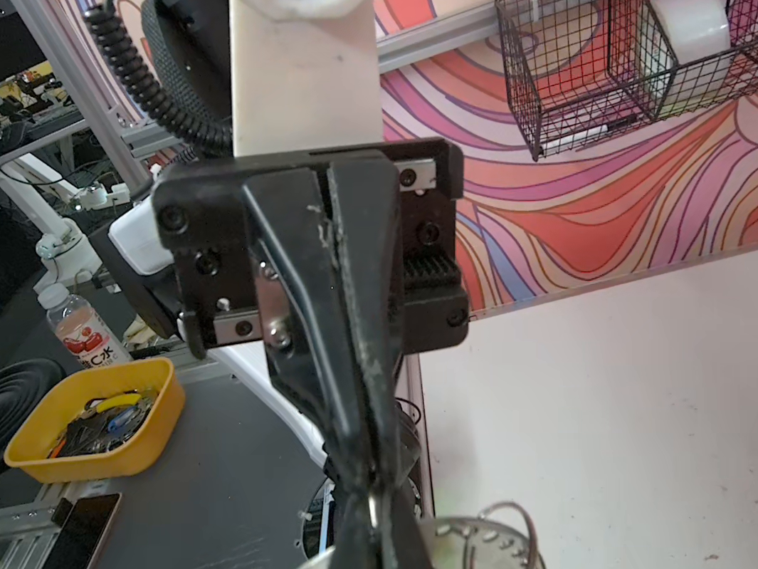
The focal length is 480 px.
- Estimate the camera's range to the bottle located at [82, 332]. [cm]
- 79.0 cm
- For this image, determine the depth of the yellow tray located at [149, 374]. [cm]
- 76.1 cm
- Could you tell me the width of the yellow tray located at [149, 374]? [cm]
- 25.9 cm
